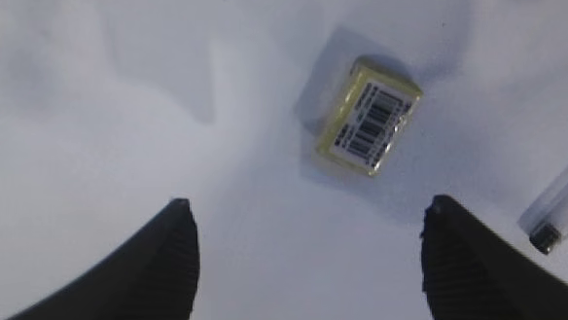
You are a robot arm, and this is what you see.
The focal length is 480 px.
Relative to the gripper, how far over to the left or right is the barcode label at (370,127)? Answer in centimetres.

right 2.0 centimeters

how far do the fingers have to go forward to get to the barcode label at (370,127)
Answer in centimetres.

about 3.3 centimeters

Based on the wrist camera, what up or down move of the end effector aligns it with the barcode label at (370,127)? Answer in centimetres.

up 0.7 centimeters

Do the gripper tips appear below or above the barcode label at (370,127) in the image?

below

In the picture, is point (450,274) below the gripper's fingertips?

yes

